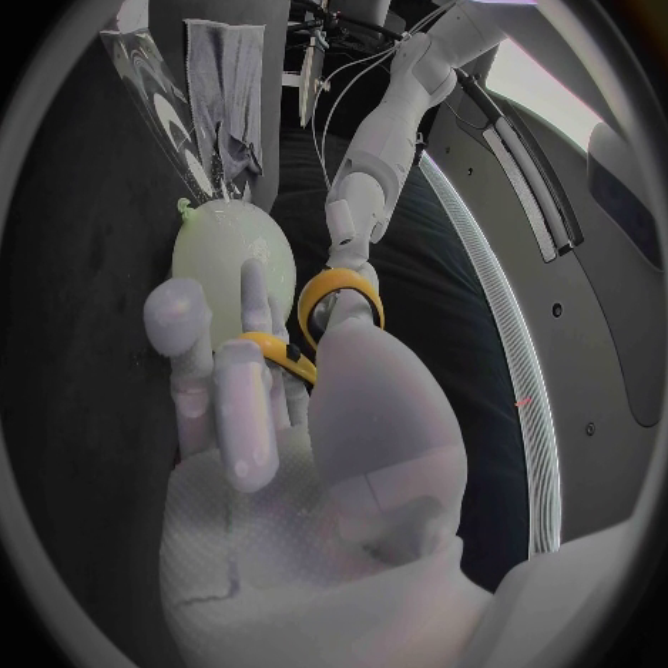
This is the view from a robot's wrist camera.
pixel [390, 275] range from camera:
1.20 m
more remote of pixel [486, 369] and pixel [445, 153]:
Pixel [445, 153]
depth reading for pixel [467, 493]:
0.79 m
